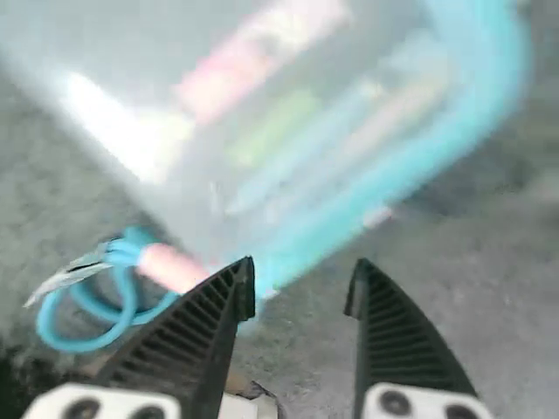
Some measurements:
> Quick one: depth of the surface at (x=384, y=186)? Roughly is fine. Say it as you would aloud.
one hundred sixty-nine millimetres
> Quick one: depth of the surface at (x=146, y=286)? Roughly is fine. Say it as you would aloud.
one hundred ninety-four millimetres
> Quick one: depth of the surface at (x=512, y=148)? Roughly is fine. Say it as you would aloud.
one hundred sixty-one millimetres
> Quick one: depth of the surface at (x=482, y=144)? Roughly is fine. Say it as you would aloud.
one hundred sixty millimetres
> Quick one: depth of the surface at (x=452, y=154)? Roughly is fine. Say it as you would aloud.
one hundred sixty-two millimetres
